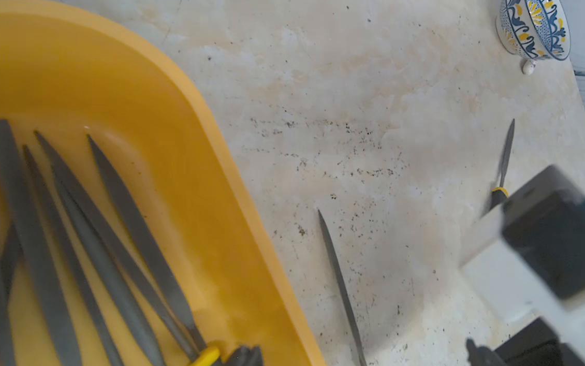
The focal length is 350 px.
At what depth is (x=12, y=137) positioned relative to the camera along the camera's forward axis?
0.160 meters

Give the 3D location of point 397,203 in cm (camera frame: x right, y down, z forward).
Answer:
(8.7, 1.5, 27.3)

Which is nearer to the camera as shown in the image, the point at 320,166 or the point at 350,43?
the point at 320,166

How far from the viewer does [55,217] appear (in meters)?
0.164

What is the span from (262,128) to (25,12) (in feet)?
0.415

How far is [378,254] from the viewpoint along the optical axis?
0.833 feet

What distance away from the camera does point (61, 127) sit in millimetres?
171

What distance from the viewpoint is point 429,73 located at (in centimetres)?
32.9

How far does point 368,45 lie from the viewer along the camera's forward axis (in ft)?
0.953

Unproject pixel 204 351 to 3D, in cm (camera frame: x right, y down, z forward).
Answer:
(-3.7, 7.1, 17.4)

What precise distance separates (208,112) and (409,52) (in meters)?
0.252

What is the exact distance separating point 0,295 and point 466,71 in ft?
1.336

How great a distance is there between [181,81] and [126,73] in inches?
0.91

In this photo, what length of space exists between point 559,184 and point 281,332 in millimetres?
116

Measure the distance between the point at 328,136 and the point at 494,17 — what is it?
36.2 cm

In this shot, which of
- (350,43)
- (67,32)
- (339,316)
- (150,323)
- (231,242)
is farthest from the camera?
(350,43)

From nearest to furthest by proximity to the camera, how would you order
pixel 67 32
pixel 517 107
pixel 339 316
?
1. pixel 67 32
2. pixel 339 316
3. pixel 517 107

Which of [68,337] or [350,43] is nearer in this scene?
[68,337]

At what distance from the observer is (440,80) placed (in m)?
0.337

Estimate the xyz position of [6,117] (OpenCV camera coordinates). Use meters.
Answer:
(-0.113, -0.026, 0.160)

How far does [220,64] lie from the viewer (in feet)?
0.718

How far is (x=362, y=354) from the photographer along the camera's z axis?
229 millimetres

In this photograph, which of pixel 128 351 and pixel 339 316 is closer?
pixel 128 351
